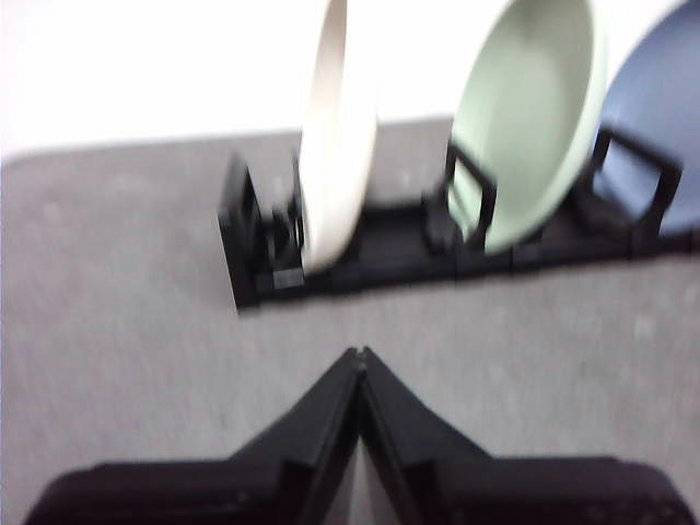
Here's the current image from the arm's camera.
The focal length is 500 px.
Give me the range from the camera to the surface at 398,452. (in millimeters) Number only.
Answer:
79
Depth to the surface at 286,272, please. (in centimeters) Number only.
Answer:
37.0
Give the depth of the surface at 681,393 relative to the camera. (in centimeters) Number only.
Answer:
28.9
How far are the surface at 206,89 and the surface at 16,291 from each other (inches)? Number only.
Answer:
15.7
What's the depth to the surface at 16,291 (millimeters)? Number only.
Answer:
409
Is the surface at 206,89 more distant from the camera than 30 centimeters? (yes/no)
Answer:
Yes.
